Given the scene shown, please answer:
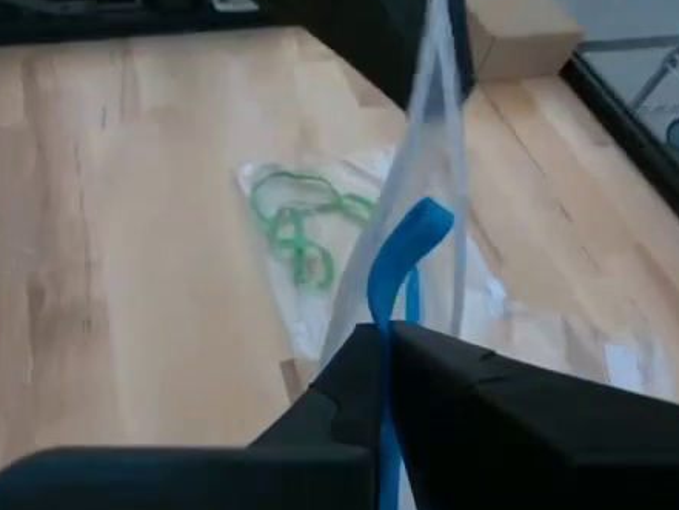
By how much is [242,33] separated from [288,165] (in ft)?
0.568

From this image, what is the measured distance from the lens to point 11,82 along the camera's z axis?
1.281 ft

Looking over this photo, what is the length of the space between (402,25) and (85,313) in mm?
271

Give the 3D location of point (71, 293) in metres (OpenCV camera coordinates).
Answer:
(-0.164, 0.024, 0.301)

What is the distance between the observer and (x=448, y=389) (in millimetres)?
73

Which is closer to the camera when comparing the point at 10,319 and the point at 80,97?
the point at 10,319

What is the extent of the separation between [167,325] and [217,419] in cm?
6.6

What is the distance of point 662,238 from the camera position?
40.7 centimetres

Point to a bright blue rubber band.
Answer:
(401, 261)

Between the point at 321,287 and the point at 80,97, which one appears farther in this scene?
the point at 80,97

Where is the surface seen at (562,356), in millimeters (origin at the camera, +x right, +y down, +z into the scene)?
(147, 67, 330)

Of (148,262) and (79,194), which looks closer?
(148,262)

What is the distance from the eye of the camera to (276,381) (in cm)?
29.2

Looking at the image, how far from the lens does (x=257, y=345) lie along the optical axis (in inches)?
11.89

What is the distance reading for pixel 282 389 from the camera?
0.289 m

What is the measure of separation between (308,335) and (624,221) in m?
0.284

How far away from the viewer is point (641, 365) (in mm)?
336

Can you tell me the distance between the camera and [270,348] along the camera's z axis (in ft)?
0.990
